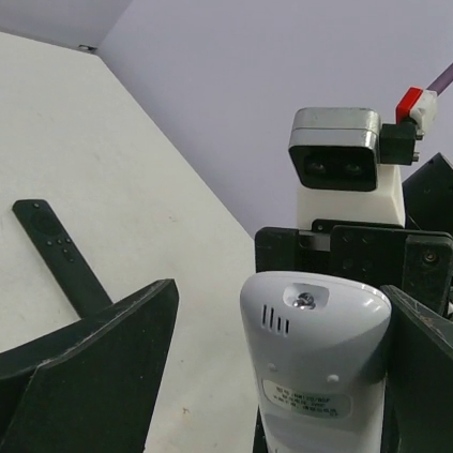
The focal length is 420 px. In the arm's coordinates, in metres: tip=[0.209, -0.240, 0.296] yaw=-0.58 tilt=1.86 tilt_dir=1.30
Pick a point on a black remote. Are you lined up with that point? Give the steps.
Black remote: at (88, 297)
Spot straight below the gripper: left of the image
Offset right in the image: about -0.028 m (measured in the arm's xy plane; from this camera angle, the point appears right of the landing spot)
Offset up in the image: about 0.232 m
Image right, in the arm's axes = (cos(yaw), sin(yaw)) = (cos(-0.58), sin(-0.58)) = (0.836, -0.548)
Image up, in the arm's axes = (-sin(yaw), cos(yaw)) = (0.548, 0.836)
Move = offset right * image right + offset up * image up = -0.028 * (0.836, -0.548) + 0.232 * (0.548, 0.836) = (0.104, 0.209) m
Target = tip + move = (0.209, -0.240) + (0.104, 0.209) = (0.313, -0.031) m
Length of the move = sqrt(0.104^2 + 0.209^2) = 0.233 m
Lined up (within 0.02 m)? 0.233 >= 0.02, so no
